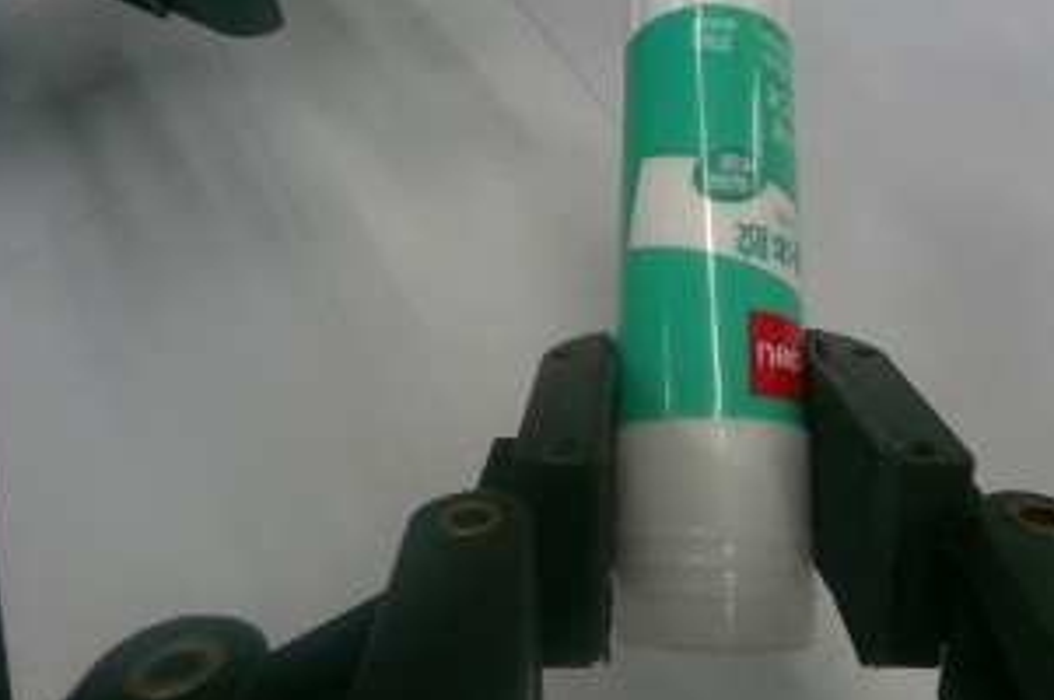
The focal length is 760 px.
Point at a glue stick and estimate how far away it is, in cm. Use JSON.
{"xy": [716, 582], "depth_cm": 7.5}
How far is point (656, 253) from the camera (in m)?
0.082
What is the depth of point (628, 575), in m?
0.079
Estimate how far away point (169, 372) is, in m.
0.209
